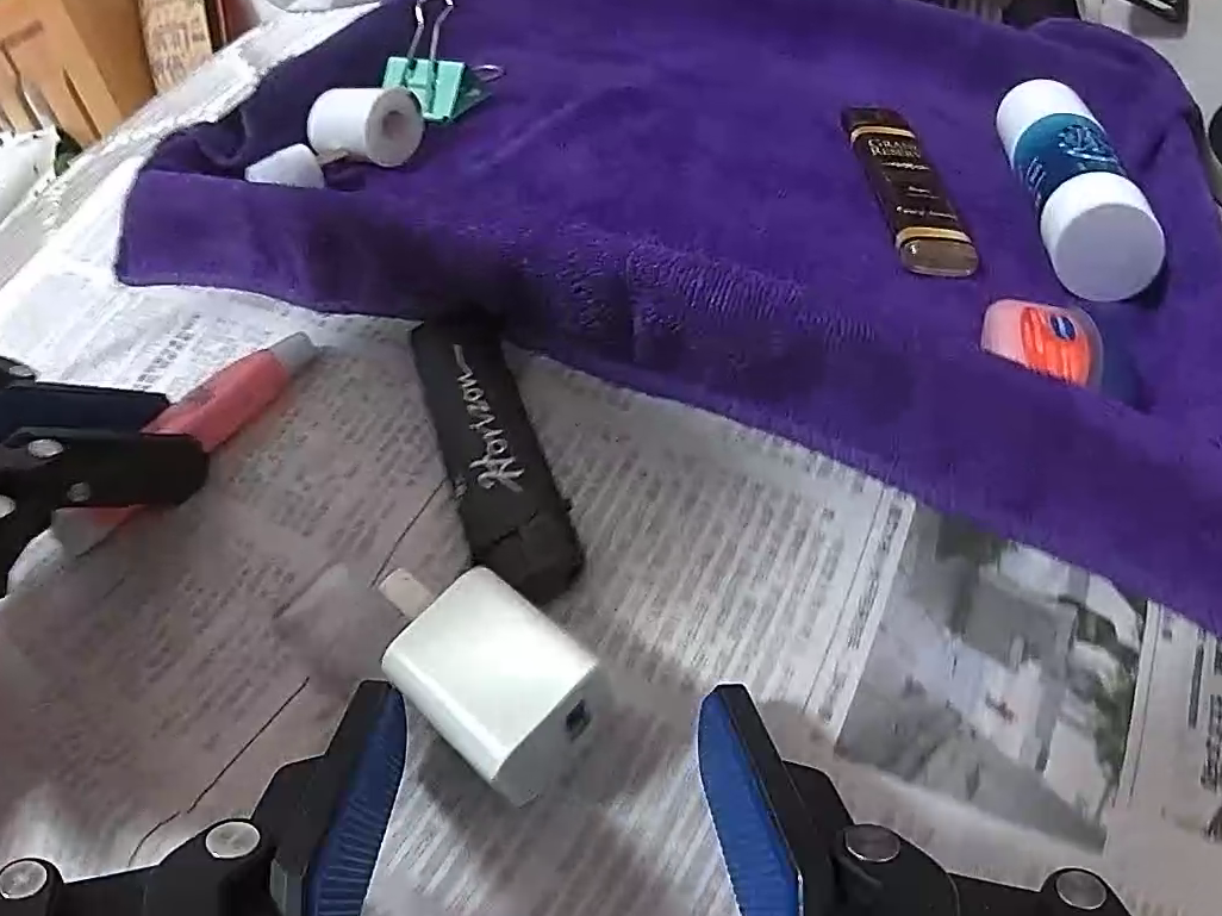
Which is the more distant of the white charger and the purple towel at pixel x=660, y=206?
purple towel

What's the straight distance from the white charger at pixel x=515, y=695 over to the purple towel at pixel x=660, y=206? (Unit: cm) Just the number.
15

is the white charger over 1 cm wide
(Y/N)
Y

